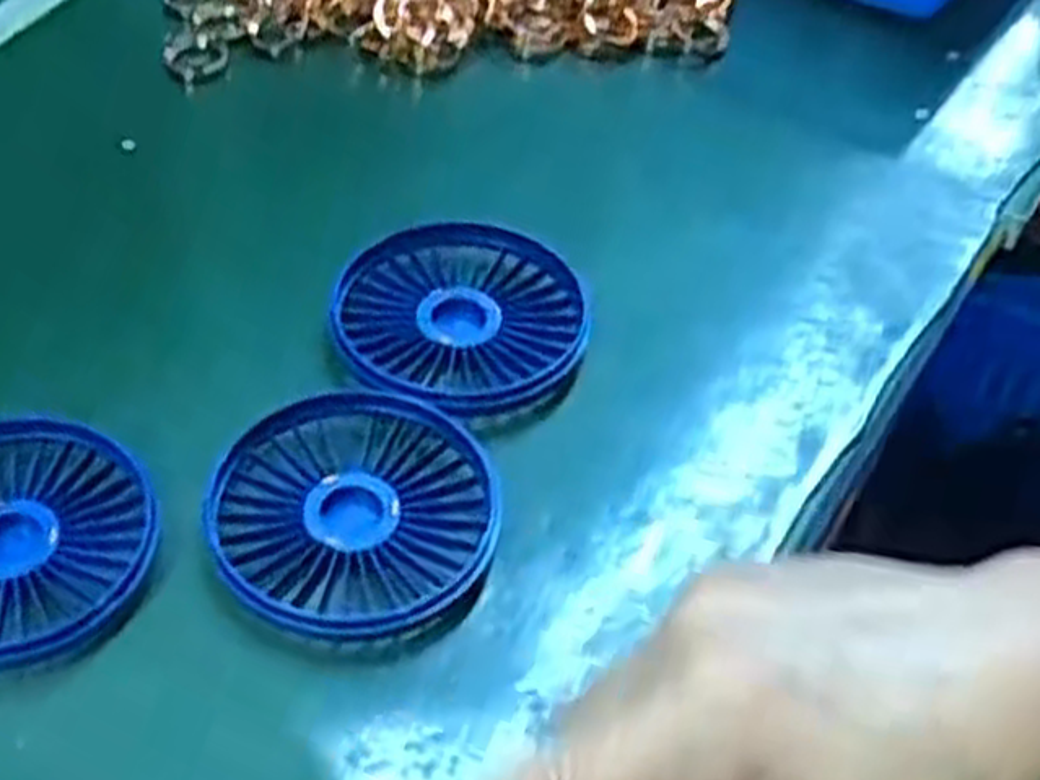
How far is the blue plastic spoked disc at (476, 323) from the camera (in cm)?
42.2
